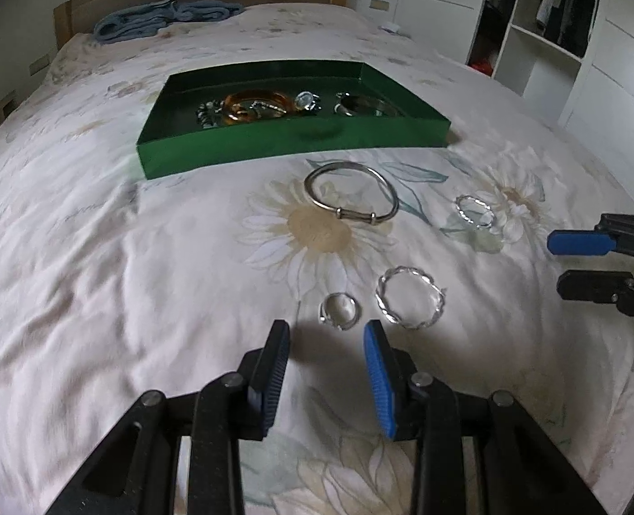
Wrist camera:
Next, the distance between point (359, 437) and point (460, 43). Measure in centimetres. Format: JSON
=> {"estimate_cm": 196.4}
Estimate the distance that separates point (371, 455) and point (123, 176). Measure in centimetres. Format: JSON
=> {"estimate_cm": 26.5}
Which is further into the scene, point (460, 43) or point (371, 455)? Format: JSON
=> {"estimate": "point (460, 43)"}
